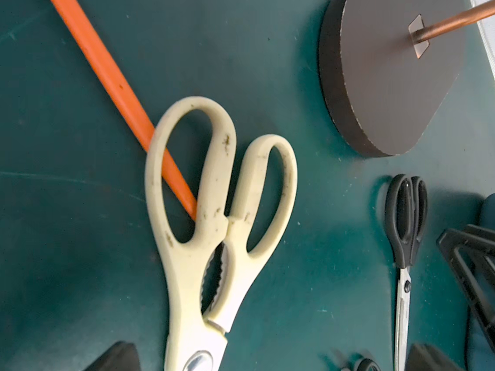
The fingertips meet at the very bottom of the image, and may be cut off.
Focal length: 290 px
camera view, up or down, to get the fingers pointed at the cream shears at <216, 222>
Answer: up
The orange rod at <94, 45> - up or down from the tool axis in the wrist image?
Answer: up
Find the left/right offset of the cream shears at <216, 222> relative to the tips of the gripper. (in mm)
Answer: left by 25
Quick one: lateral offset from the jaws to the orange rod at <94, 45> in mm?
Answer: left by 66
